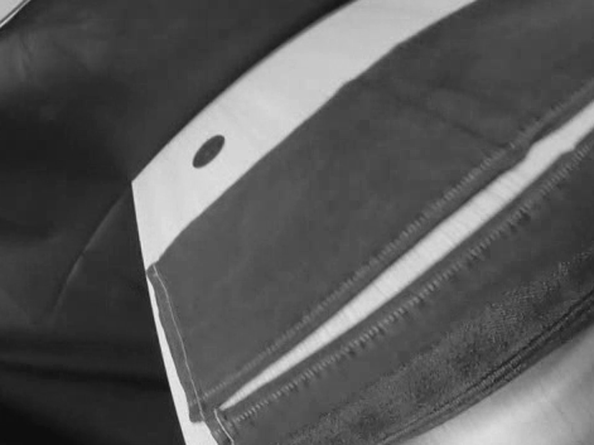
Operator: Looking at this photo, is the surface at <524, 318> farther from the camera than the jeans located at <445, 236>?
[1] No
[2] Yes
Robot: 1
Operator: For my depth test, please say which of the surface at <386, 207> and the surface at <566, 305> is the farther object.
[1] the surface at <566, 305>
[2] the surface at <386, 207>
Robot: 2
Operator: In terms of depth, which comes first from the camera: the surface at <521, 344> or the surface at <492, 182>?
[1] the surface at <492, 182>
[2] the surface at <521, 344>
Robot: 2
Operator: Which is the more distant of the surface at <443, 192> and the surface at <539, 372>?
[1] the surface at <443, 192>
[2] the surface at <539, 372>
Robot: 1
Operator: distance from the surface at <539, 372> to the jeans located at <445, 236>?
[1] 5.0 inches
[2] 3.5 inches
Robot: 2
